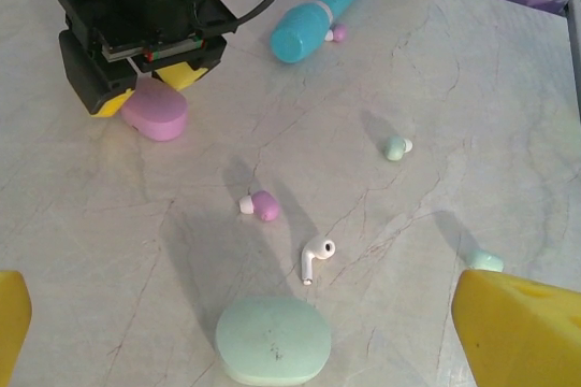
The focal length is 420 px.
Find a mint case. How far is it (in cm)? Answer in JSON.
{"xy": [272, 341], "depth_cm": 21.0}
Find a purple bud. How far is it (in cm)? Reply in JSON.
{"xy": [261, 206], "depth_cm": 28.2}
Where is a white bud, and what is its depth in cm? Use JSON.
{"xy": [314, 253], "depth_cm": 26.8}
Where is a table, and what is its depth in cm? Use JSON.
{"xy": [29, 199], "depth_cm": 28.2}
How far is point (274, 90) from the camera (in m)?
0.381
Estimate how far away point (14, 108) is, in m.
0.338
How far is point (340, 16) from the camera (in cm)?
48.0
